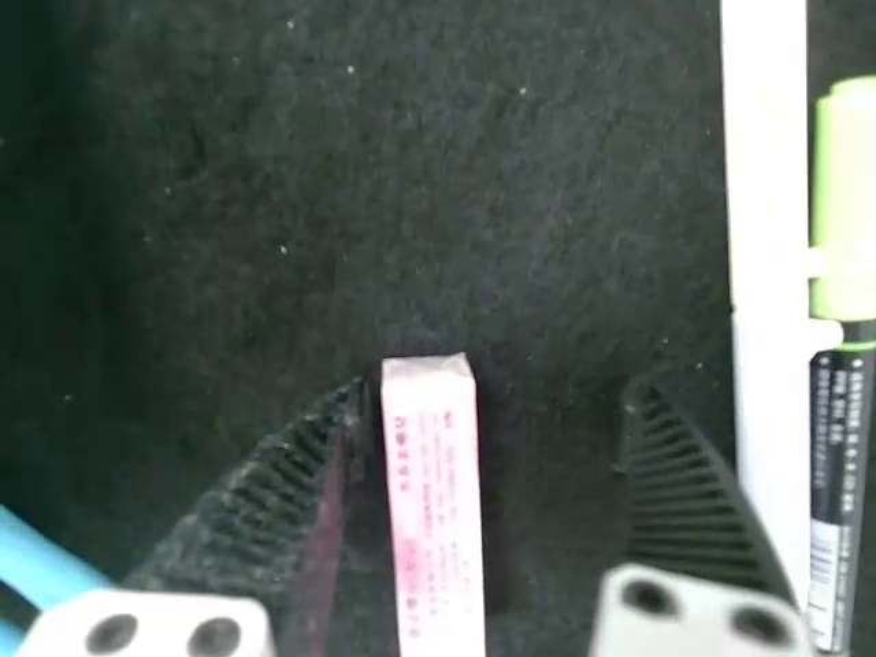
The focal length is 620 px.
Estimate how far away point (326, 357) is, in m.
0.120
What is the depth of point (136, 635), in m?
0.071
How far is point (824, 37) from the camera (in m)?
0.109
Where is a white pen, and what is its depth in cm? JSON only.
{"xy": [764, 177], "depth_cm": 11.0}
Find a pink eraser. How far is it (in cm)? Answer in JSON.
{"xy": [431, 507], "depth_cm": 11.5}
